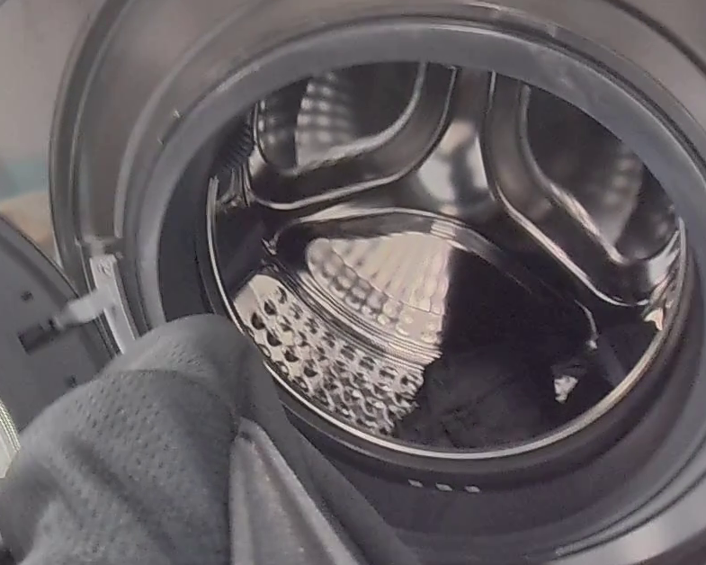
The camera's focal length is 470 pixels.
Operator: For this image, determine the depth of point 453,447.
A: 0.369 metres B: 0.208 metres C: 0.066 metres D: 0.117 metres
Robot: A
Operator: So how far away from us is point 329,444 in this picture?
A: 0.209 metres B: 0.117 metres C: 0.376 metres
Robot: C
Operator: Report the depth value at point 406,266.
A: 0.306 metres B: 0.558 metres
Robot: B
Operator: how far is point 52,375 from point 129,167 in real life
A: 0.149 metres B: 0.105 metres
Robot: A
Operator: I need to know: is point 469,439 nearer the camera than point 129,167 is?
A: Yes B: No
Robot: B
